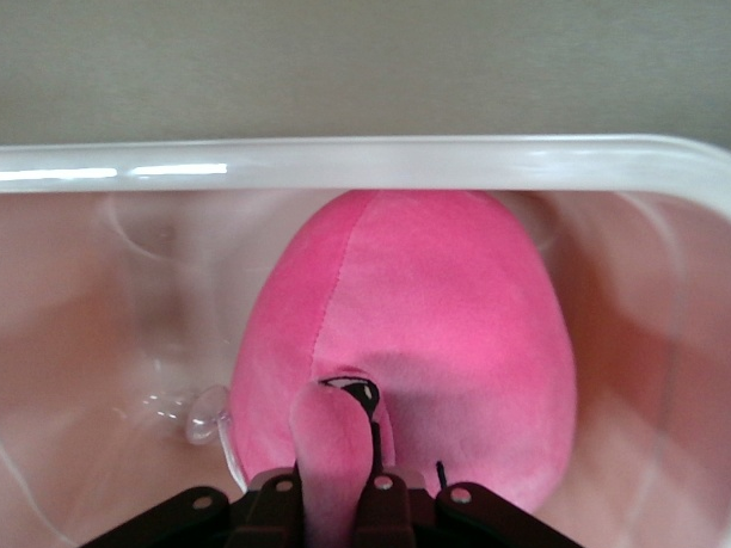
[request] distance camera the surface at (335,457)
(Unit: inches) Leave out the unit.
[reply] 4.3
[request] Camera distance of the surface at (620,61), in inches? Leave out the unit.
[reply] 9.0
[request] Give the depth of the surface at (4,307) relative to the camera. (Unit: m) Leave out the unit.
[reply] 0.226
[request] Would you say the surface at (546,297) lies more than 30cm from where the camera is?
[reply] nope
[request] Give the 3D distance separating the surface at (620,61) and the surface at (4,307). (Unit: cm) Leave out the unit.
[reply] 32.7
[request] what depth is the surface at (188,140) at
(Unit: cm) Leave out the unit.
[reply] 26.6
